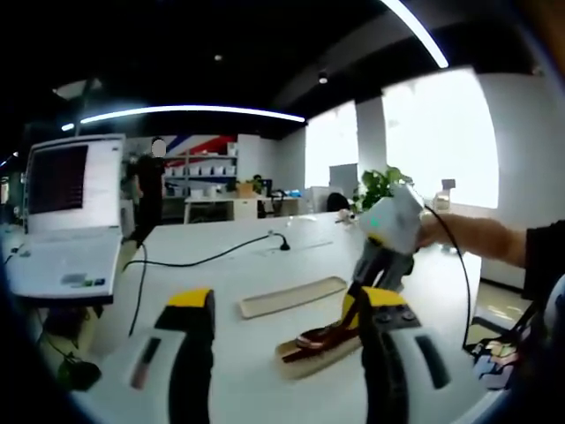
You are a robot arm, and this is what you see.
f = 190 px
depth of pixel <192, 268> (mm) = 440
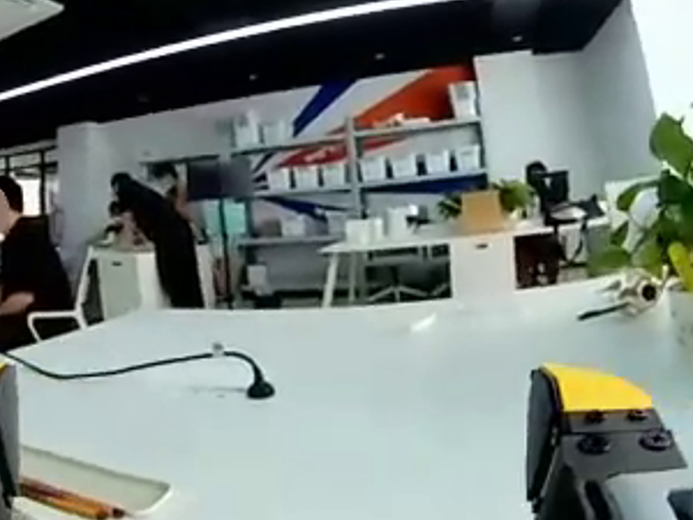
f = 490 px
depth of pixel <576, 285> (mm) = 1078
